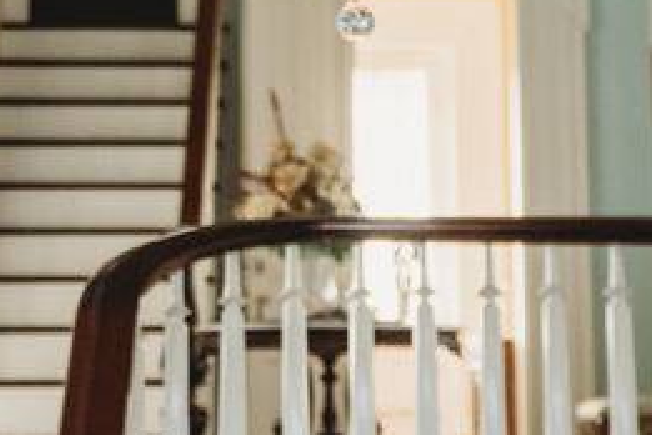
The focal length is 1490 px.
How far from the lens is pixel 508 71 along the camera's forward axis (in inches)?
396

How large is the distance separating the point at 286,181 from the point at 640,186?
79.0 inches

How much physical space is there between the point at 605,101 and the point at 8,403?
3.00 meters

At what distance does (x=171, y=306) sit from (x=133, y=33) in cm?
471

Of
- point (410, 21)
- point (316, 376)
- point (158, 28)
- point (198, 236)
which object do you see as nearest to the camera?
point (198, 236)

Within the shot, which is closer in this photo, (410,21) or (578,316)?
(578,316)

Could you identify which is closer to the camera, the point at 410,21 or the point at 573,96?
the point at 573,96

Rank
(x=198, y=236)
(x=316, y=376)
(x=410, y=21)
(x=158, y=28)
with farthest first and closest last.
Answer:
1. (x=410, y=21)
2. (x=158, y=28)
3. (x=316, y=376)
4. (x=198, y=236)

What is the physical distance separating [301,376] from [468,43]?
722cm

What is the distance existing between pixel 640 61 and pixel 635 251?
0.89 meters

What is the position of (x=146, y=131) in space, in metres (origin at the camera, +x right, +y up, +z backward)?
(-0.84, 0.40, -6.93)

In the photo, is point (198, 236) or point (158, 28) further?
point (158, 28)

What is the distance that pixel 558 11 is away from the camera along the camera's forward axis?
6.81 metres

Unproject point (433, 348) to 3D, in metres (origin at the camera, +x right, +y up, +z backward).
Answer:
(0.22, -0.27, -3.08)

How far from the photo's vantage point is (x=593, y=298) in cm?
658

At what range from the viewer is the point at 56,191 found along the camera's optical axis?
6515 mm

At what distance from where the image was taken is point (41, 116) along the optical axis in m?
6.94

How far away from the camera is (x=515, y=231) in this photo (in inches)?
119

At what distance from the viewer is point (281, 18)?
22.7 ft

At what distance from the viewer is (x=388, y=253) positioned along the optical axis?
9991mm

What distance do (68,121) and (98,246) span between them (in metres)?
0.95

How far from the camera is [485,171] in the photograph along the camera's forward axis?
9.92 metres

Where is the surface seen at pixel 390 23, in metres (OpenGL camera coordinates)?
(0.43, 1.30, -9.97)
